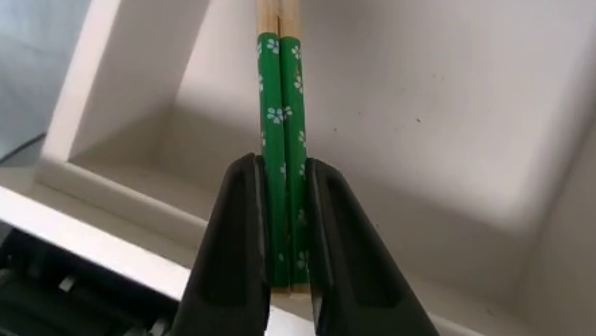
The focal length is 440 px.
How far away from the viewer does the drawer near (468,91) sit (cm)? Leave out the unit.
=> 38.4
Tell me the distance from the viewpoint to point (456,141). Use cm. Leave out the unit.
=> 38.3
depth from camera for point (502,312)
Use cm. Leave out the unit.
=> 34.3
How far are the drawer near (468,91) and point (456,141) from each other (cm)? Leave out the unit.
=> 4.2
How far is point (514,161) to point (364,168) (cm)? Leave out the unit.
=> 11.9
